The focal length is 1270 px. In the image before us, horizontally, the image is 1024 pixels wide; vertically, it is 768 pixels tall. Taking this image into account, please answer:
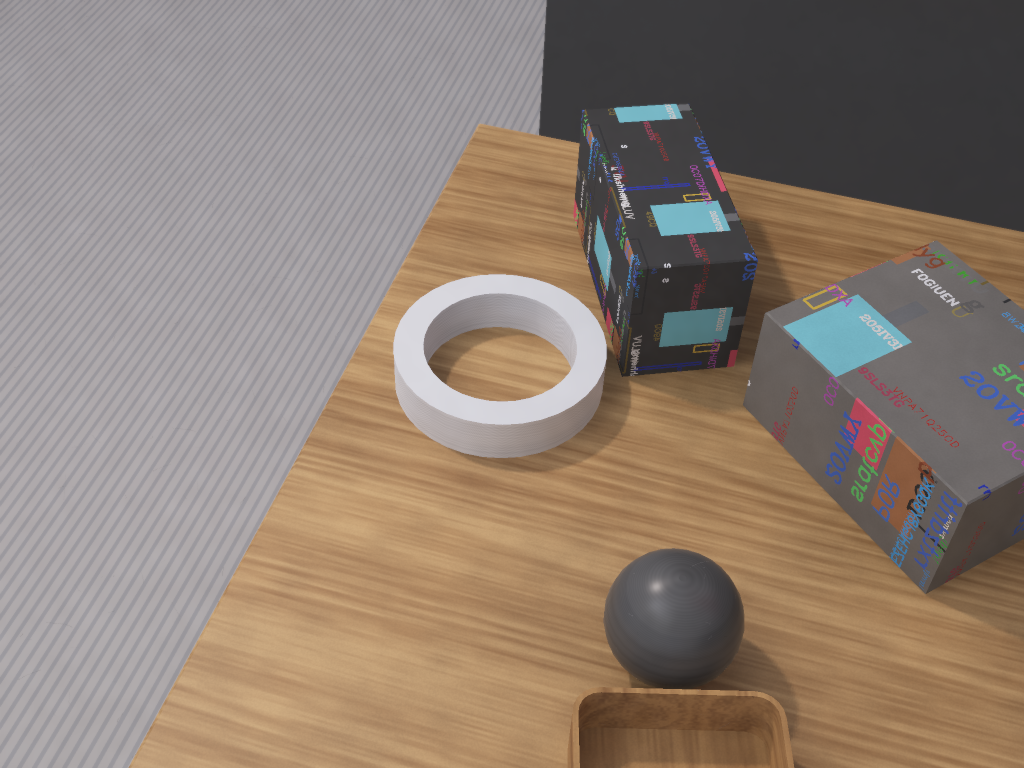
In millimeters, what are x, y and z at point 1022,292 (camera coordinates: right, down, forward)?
(283, -51, 705)

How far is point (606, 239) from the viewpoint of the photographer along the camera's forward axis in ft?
2.150

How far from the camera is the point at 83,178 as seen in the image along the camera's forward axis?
6.519 ft

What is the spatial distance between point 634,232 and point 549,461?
11.8 cm

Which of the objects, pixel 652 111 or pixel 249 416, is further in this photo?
pixel 249 416

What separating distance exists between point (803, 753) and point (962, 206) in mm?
596

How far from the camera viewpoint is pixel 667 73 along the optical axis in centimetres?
97.2

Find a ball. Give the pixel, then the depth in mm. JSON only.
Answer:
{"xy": [674, 619], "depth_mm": 489}

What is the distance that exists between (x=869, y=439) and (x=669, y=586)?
127mm

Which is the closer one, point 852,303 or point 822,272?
point 852,303

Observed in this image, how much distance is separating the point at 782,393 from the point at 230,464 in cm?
111.0

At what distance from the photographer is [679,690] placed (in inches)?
19.36

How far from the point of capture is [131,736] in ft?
4.394

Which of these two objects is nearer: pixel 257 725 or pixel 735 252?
pixel 257 725

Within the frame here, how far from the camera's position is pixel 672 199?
0.633 m

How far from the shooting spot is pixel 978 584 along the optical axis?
0.568 m

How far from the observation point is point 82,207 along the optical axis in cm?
193.8

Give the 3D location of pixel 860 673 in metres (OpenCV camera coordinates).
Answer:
(0.146, 0.122, 0.535)
